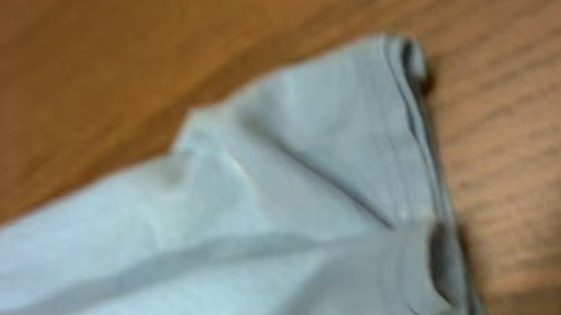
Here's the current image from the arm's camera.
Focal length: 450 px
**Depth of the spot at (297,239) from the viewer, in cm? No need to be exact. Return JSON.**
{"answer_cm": 18}

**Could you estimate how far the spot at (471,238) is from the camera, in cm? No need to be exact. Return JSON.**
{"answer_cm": 15}

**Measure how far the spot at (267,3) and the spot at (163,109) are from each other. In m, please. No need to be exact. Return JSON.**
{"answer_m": 0.08}

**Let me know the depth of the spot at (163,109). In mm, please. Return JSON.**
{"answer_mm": 239}

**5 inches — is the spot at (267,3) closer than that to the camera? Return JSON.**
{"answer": false}

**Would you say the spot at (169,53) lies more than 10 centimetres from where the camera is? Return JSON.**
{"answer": true}

